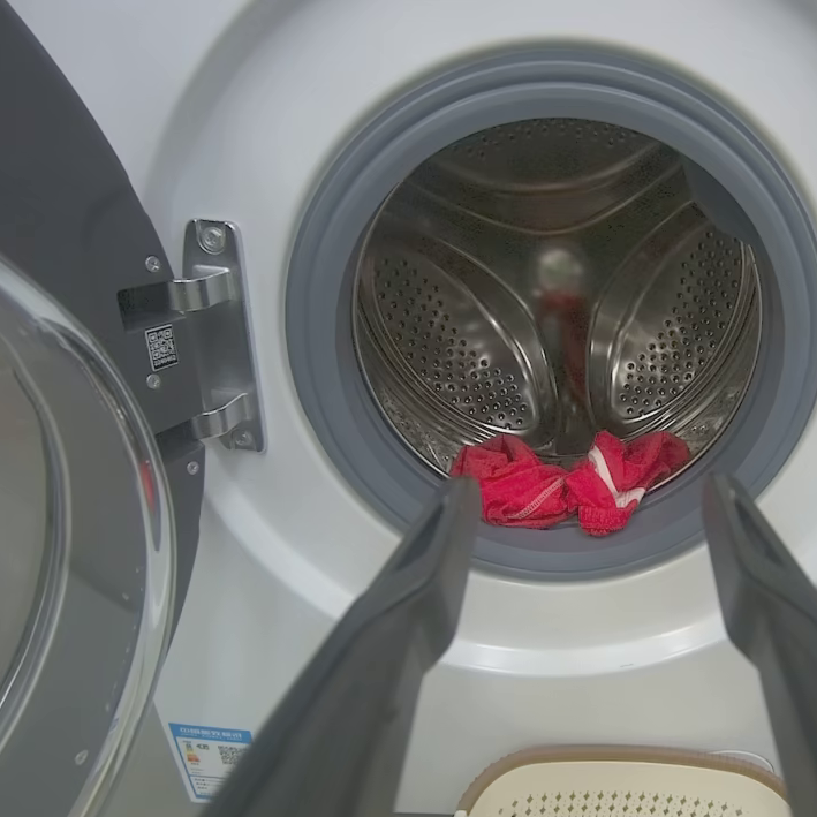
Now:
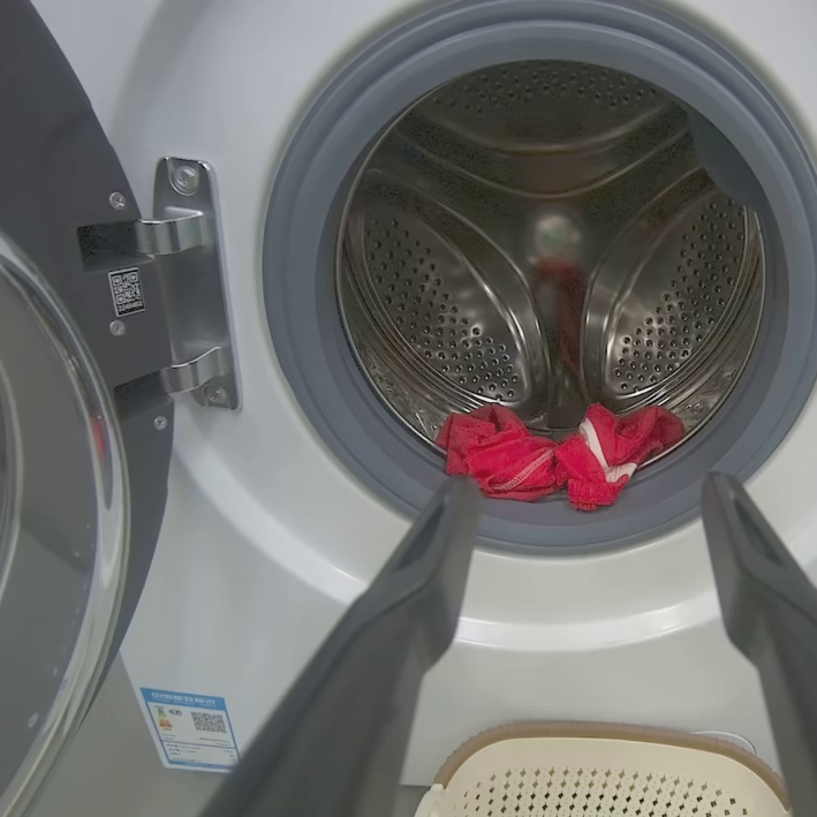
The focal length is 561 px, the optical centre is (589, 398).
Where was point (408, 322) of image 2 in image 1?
[418, 355]
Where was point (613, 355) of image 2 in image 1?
[618, 381]
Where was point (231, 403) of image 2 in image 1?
[256, 446]
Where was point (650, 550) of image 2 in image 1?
[662, 573]
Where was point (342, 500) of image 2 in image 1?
[363, 534]
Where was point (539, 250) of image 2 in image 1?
[543, 283]
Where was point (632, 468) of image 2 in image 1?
[640, 493]
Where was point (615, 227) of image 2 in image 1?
[616, 258]
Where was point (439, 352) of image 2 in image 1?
[449, 384]
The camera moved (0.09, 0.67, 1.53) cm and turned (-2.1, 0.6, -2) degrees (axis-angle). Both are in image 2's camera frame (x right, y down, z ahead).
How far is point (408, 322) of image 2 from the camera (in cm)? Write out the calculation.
Same point in image 1: (418, 355)
Lens distortion: small
Without the rotation = (418, 355) rotated by (2.1, -0.6, 2) degrees = (413, 328)
Disparity in y = 328 - 322 = 6 px, too small to triangulate
Depth: about 65.1 cm
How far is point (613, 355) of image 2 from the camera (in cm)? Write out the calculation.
Same point in image 1: (618, 381)
Lens distortion: small
Without the rotation = (618, 381) rotated by (2.1, -0.6, 2) degrees = (613, 361)
Disparity in y = 361 - 355 = 6 px, too small to triangulate
Depth: about 67.3 cm
